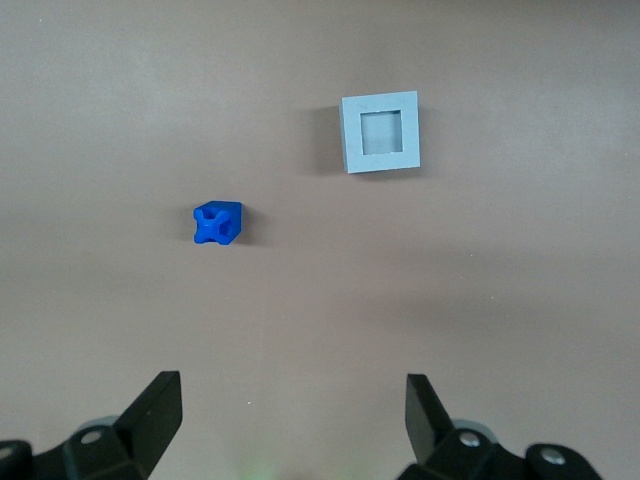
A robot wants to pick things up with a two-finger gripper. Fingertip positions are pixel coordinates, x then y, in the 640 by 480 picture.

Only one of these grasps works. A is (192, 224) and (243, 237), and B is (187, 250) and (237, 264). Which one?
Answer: A

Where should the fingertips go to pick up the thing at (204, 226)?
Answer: [[214, 246], [216, 200]]

